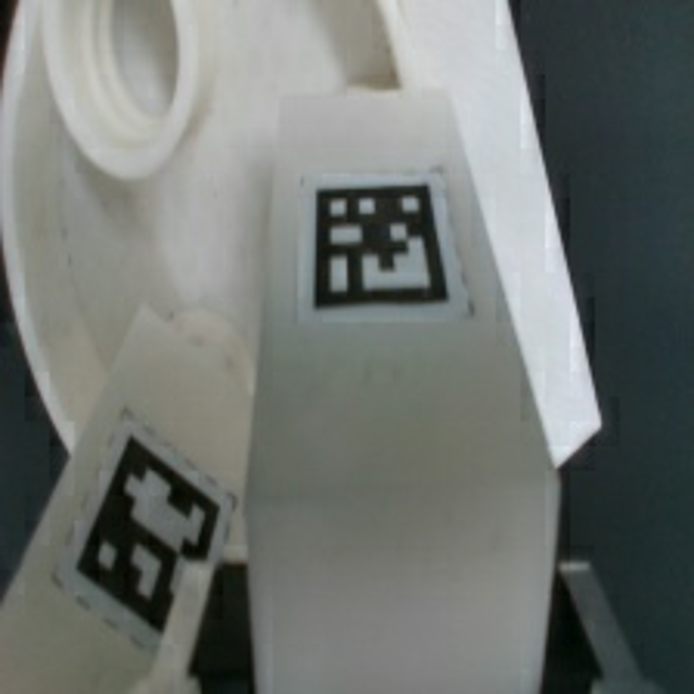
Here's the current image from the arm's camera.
the seat near x=125, y=218 z distance from camera ... 13.8 cm
the surface at x=599, y=196 camera range ... 14.4 cm
viewer distance to the surface at x=441, y=72 ... 11.0 cm
distance camera to the surface at x=44, y=181 ... 12.9 cm
